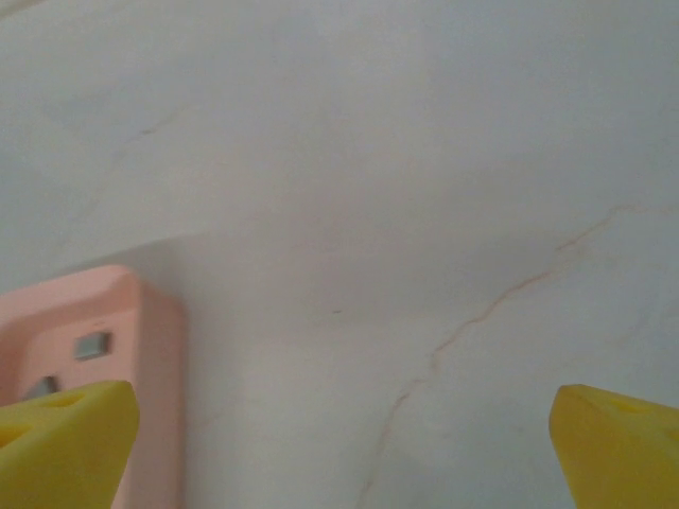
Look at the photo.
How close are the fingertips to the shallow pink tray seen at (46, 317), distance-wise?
~9.1 in
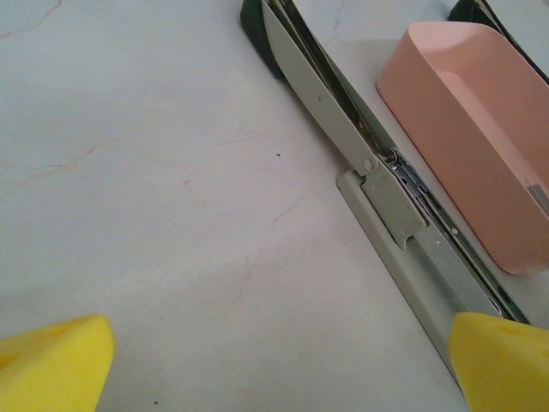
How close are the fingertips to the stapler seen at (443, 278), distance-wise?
~4.3 in
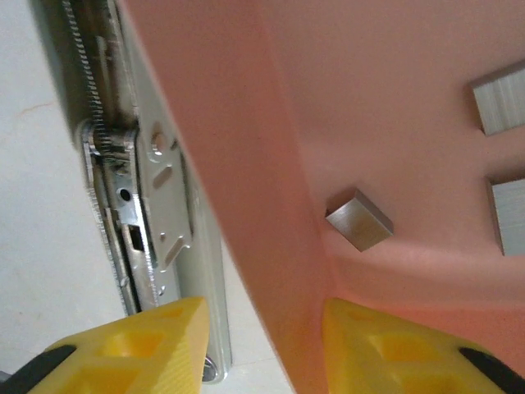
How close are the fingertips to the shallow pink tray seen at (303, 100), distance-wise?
~2.4 in
